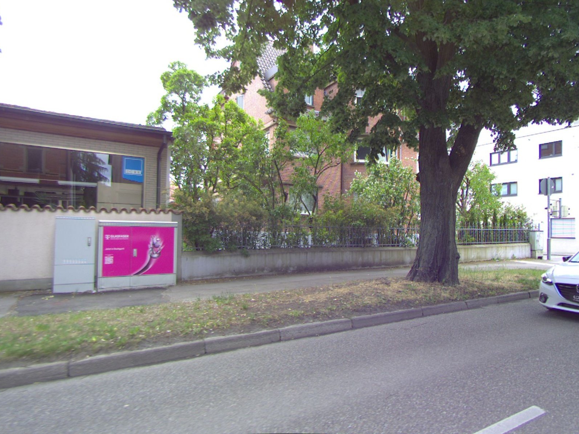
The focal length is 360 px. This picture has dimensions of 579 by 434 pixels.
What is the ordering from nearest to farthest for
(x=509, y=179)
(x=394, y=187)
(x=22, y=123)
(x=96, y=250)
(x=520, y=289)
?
(x=96, y=250) → (x=520, y=289) → (x=22, y=123) → (x=394, y=187) → (x=509, y=179)

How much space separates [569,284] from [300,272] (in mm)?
6410

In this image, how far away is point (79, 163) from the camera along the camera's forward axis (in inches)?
562

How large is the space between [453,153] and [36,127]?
10864mm

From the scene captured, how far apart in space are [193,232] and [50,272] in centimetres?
334

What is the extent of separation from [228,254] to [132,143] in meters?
4.44

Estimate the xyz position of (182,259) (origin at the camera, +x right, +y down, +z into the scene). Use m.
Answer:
(-2.81, 1.07, 9.40)

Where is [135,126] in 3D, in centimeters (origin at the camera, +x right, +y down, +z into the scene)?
(-443, -250, 1032)

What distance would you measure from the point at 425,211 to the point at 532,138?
28.8 m

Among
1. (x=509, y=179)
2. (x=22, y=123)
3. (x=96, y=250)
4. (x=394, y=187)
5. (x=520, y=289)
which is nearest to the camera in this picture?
(x=96, y=250)

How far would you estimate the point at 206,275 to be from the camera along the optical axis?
970cm

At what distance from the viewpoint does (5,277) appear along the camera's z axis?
24.8ft

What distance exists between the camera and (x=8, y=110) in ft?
29.4

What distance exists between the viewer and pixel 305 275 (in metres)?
10.3

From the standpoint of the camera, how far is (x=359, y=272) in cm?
1081

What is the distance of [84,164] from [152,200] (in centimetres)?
531

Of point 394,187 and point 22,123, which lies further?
point 394,187

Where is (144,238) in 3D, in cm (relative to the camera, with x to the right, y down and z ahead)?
(-341, 50, 841)

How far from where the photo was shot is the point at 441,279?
810cm

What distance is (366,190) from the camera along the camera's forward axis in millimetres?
14614

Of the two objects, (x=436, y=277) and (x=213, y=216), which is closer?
(x=436, y=277)

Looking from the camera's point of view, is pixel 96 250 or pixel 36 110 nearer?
pixel 96 250

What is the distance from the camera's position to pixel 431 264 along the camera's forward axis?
8.17m
